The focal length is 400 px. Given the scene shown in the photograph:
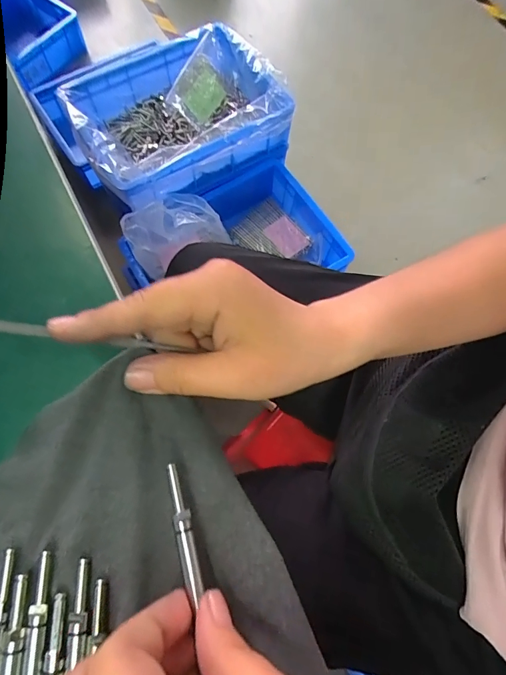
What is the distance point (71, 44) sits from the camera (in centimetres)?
104.4

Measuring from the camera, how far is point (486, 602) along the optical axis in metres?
0.268

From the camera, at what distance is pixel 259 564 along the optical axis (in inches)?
6.86

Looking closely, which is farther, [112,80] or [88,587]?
[112,80]

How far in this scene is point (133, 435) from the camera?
0.188 meters

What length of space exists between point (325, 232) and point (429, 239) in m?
0.905

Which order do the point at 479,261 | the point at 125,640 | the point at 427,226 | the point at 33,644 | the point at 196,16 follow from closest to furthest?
1. the point at 125,640
2. the point at 33,644
3. the point at 479,261
4. the point at 196,16
5. the point at 427,226

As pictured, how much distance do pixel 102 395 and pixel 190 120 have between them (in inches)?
31.21

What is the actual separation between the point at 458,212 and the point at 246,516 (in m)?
1.590

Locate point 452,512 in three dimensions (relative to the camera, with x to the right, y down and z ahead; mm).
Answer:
(142, 125, 284)

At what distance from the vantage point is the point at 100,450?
18.6cm

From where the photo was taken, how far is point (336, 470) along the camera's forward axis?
0.384m

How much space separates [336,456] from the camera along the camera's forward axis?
1.340ft

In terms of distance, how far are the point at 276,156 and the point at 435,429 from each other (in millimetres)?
779

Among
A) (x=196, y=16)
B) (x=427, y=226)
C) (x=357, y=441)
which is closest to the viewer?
(x=357, y=441)

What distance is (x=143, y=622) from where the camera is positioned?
5.51 inches

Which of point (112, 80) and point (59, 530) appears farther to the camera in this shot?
point (112, 80)

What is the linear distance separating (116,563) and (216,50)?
924 millimetres

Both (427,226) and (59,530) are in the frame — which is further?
(427,226)

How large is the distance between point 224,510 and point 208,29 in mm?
914

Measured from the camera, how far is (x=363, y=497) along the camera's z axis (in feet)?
1.017

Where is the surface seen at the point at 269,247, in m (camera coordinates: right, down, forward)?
(0.036, -0.201, 0.890)

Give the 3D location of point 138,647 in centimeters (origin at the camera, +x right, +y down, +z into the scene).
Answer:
(-3.7, 10.0, 12.8)
